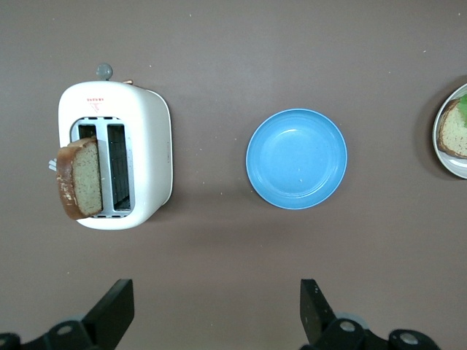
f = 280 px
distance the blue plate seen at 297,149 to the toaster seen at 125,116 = 32.5 centimeters
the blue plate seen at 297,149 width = 19.7 centimeters
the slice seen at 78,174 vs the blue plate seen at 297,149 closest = the slice
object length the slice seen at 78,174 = 10.2 centimeters
